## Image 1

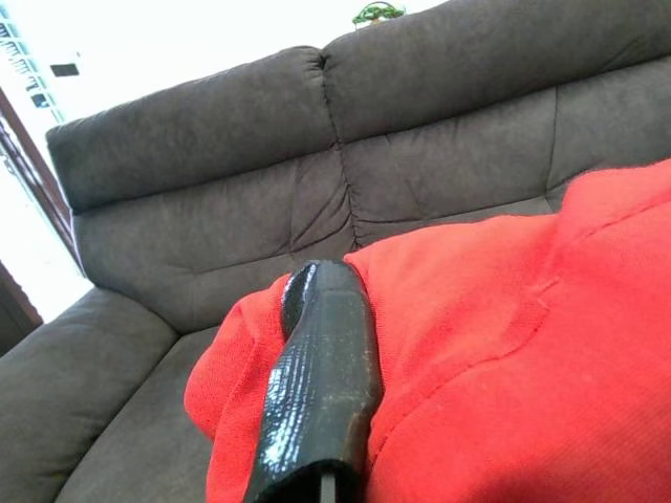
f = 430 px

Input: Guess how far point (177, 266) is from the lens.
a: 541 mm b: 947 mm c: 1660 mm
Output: b
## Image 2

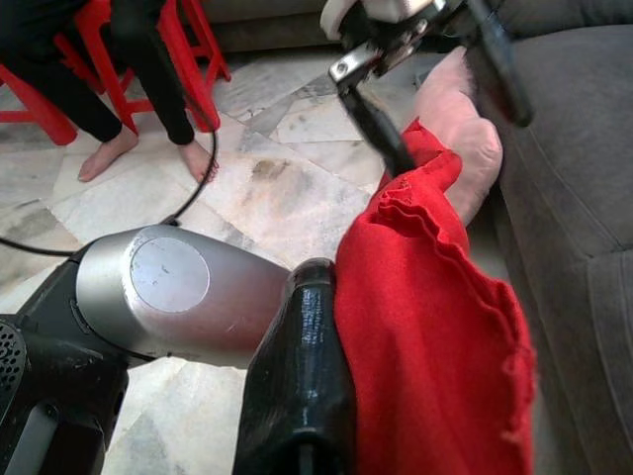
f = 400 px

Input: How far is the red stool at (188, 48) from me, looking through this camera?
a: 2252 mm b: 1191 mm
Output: b
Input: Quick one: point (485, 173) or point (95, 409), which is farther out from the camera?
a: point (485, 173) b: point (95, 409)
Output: a
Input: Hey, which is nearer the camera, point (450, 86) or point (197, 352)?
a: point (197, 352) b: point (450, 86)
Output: a
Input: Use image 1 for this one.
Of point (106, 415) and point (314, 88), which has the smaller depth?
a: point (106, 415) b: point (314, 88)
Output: a
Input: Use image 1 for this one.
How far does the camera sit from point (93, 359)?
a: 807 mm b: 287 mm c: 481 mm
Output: a
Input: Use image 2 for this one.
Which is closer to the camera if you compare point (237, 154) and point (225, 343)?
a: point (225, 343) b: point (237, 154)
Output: a
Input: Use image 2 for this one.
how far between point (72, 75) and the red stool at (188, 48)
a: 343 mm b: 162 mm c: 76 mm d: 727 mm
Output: a
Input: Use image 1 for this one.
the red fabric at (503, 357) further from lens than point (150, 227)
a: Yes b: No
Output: b
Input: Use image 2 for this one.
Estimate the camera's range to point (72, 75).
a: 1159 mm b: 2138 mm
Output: a
